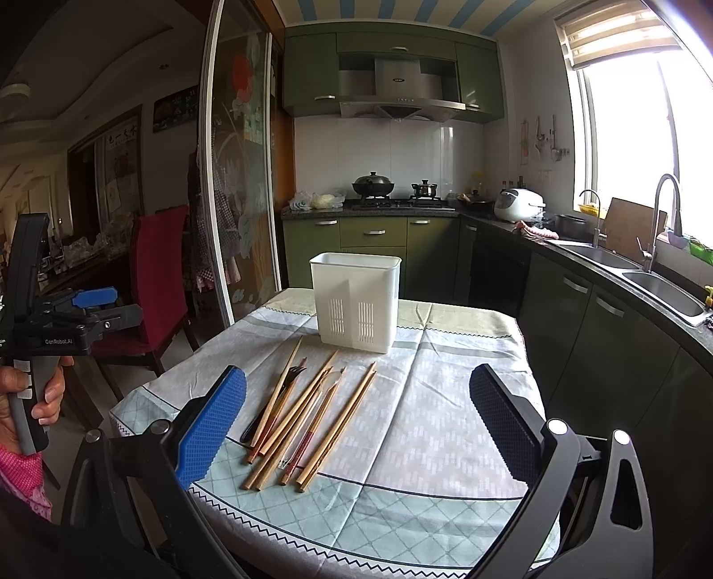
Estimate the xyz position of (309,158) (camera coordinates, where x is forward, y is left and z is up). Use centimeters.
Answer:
(214.8, 38.5, 117.2)

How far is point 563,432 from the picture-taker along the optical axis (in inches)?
2.29

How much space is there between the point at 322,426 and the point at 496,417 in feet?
0.934

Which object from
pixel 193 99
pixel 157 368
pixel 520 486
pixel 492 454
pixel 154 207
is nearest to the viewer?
pixel 520 486

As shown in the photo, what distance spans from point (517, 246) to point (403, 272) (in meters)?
0.974

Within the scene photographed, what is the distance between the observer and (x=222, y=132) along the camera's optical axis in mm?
905

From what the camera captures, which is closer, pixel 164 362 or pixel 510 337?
pixel 510 337

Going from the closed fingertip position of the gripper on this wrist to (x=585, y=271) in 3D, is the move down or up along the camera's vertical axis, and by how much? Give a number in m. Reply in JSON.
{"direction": "up", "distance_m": 0.112}

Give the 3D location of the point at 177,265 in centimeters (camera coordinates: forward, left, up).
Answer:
(114.7, 87.1, 14.0)

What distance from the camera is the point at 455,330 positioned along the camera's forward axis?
20.74 inches

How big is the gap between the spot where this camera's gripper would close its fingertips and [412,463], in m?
0.215

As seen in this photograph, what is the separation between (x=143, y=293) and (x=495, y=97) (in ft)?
8.594

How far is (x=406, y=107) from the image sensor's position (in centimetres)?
166.8

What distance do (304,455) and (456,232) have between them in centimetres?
187.1

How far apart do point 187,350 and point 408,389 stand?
1.802 metres

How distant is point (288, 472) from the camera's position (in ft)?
0.829

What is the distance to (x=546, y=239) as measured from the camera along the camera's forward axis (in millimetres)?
1003

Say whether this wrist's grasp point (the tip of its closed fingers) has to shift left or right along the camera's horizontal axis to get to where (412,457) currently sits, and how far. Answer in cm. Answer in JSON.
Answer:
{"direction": "right", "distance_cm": 6.6}

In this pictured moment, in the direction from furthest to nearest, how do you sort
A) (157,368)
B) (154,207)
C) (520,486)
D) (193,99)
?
(154,207)
(193,99)
(157,368)
(520,486)

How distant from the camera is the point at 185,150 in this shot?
2.061 m

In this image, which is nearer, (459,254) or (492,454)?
(492,454)

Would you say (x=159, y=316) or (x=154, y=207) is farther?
(x=154, y=207)

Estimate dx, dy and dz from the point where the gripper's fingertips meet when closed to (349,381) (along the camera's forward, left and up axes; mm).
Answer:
(278, 9, -97)

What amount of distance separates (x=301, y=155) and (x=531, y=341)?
7.177ft

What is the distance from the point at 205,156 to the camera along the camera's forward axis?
2.574 feet

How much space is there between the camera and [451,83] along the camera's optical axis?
1655 mm

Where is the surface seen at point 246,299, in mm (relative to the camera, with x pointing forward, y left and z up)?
(1272, 527, -26)
